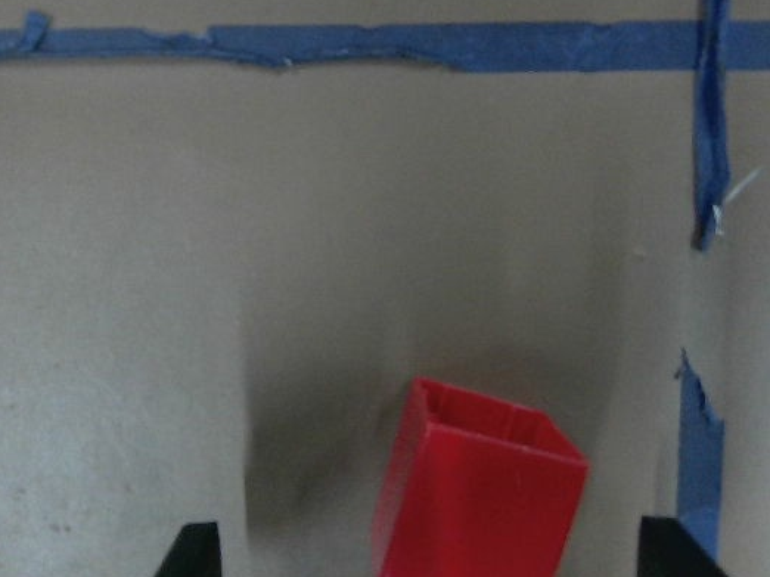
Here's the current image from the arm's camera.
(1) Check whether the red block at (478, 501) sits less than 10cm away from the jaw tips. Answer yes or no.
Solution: Yes.
